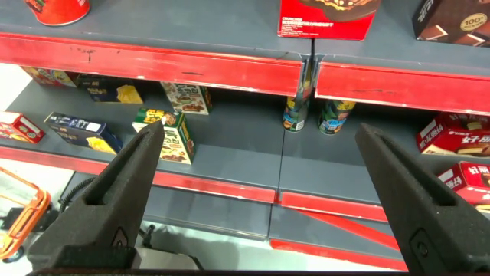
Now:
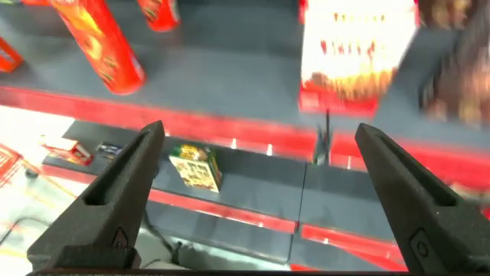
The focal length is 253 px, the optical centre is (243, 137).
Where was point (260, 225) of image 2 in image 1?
[239, 196]
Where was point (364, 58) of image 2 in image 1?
out of view
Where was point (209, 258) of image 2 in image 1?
[185, 240]
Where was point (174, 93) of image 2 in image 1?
[126, 24]
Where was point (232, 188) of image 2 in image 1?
[206, 159]
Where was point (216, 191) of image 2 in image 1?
[188, 162]
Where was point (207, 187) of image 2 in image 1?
[177, 158]
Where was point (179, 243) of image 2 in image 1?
[152, 226]
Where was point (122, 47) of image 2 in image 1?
out of view
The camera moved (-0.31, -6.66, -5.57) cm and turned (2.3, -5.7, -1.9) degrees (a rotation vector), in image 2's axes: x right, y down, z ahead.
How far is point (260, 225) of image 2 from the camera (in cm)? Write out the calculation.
Match in image 1: (239, 196)
Lens distortion: small
Without the rotation = (239, 196) rotated by (-2.3, 5.7, 1.9) degrees = (262, 207)
Parallax in y = 207 - 225 = -18 px
Pixels from centre = 207 - 137 = 70 px
Depth = (focal length * move down - pixels from centre * move ahead) / parallax = (253 * (-6.66) - 70 * (-5.57)) / (-18) = (-1684.98 - (-389.9)) / (-18) = -1295.08 / (-18) = 71.9 cm
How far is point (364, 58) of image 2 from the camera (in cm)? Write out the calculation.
Match in image 1: out of view, so can't triangulate
Estimated depth ~ 26.8 cm
